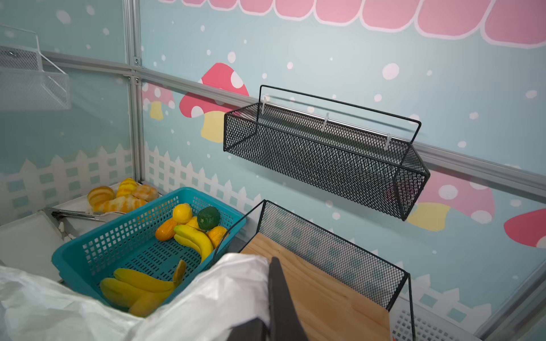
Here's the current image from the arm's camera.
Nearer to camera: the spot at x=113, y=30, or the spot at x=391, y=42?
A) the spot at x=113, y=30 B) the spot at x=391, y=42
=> B) the spot at x=391, y=42
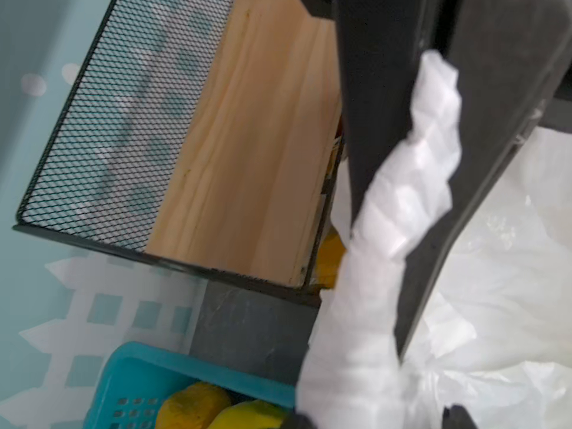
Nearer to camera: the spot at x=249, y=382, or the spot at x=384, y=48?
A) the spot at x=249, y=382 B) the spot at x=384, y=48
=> B) the spot at x=384, y=48
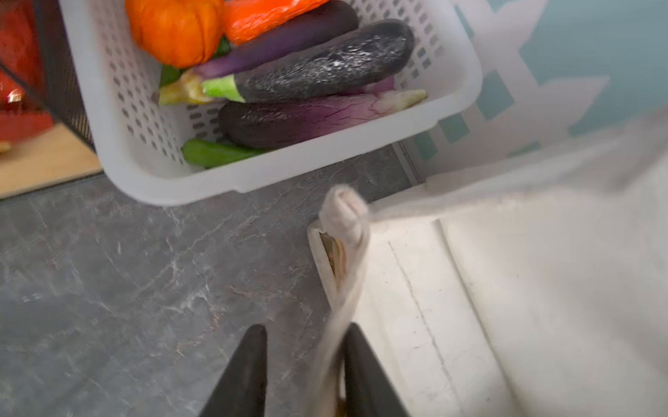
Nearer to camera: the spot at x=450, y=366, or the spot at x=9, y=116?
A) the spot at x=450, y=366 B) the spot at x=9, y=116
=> B) the spot at x=9, y=116
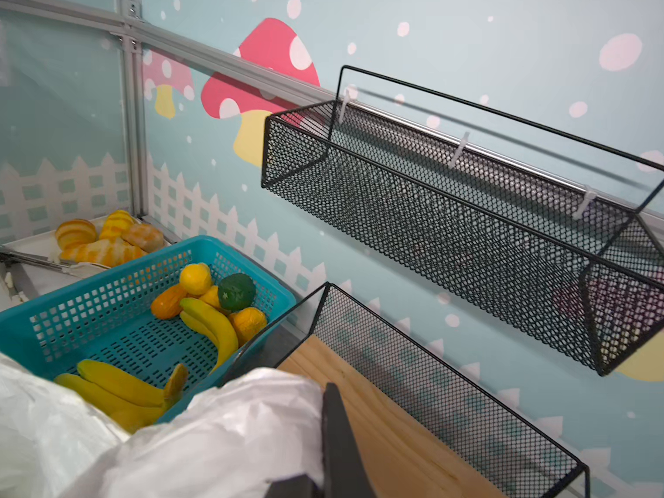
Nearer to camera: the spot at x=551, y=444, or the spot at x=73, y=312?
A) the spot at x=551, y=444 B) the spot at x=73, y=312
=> A) the spot at x=551, y=444
